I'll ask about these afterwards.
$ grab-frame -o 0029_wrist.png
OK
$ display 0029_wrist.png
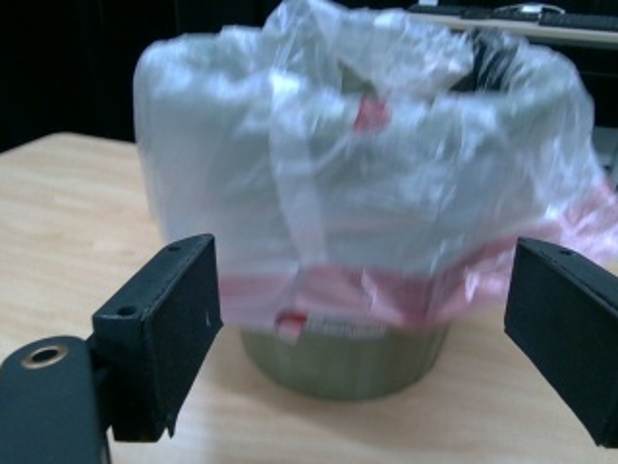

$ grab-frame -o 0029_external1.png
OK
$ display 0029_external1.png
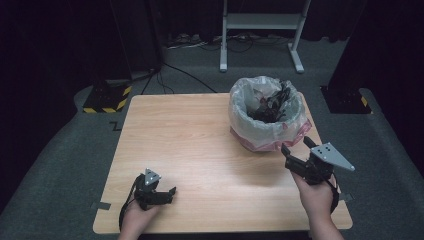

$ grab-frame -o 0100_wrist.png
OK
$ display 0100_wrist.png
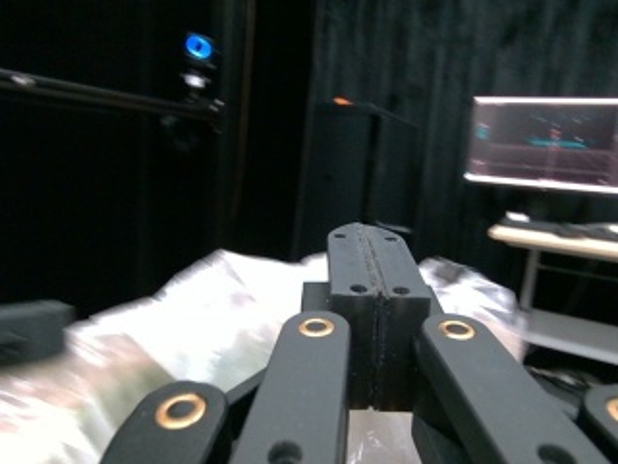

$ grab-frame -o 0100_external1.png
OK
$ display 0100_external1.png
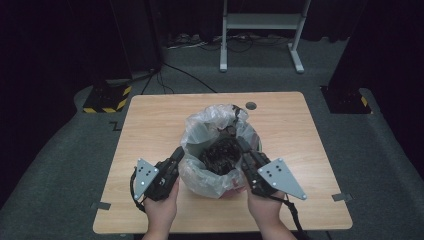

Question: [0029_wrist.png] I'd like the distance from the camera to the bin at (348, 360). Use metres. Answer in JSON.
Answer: {"estimate_m": 0.251}

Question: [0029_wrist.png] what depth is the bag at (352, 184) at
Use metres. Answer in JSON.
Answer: {"estimate_m": 0.157}

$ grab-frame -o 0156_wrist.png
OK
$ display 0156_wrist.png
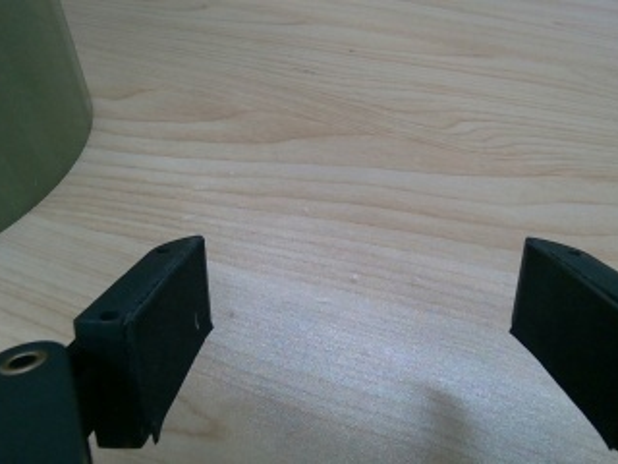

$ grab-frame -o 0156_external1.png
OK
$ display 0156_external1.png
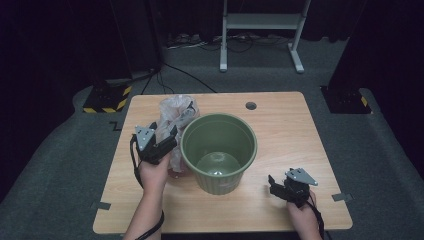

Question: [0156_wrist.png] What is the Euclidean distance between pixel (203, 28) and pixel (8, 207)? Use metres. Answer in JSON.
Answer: {"estimate_m": 0.156}

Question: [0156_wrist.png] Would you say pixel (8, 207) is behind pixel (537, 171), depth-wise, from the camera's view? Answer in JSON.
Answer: {"estimate": false}

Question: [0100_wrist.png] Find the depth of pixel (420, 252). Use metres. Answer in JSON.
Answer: {"estimate_m": 2.147}

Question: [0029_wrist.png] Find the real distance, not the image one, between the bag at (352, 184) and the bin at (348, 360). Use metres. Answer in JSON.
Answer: {"estimate_m": 0.134}

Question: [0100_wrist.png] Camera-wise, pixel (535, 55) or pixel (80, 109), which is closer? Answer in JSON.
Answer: {"estimate": "pixel (80, 109)"}

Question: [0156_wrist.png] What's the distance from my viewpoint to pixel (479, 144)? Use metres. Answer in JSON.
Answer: {"estimate_m": 0.189}

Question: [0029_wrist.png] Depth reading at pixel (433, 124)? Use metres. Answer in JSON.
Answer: {"estimate_m": 0.151}

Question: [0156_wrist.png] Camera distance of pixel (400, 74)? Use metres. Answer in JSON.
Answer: {"estimate_m": 0.224}

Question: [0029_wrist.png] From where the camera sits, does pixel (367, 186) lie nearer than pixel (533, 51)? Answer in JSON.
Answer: {"estimate": true}

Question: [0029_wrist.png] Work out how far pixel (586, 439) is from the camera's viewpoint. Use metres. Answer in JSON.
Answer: {"estimate_m": 0.254}

